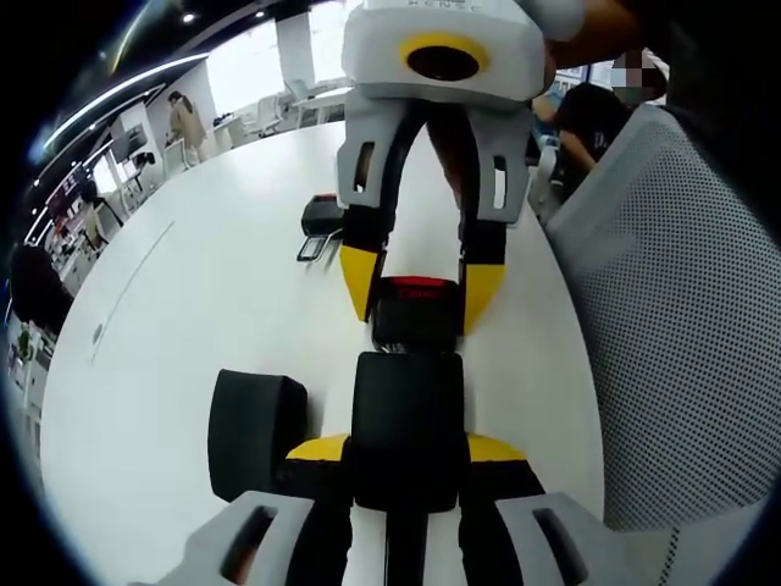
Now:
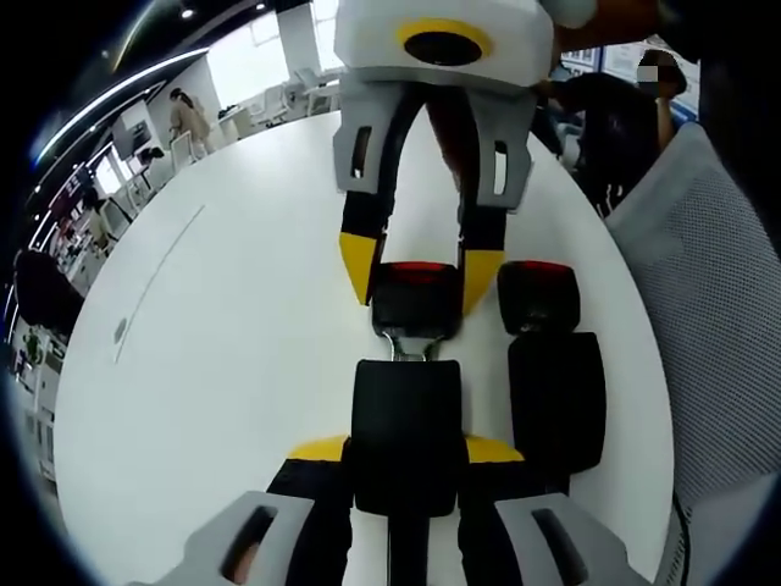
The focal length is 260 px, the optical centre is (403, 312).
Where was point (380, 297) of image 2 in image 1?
moved
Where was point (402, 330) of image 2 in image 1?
moved
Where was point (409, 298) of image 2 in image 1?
moved
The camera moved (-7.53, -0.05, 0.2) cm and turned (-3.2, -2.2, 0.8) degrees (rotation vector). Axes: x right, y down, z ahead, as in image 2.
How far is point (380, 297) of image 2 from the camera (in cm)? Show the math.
In image 1: it moved, so can't triangulate
Depth ~ 15.4 cm
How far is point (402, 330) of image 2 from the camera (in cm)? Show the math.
In image 1: it moved, so can't triangulate
Depth ~ 15.1 cm
